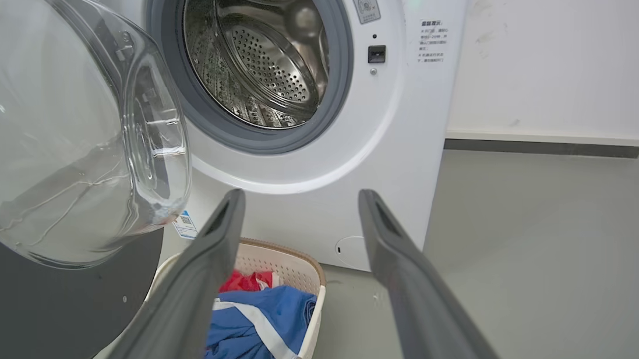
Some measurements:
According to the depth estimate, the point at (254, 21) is 30 inches from the camera.
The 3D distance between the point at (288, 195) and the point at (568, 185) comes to 33 inches.
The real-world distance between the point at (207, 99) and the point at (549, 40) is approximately 36 inches.
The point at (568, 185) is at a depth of 34 inches.
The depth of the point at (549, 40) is 31 inches.
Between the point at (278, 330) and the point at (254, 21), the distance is 29 inches.
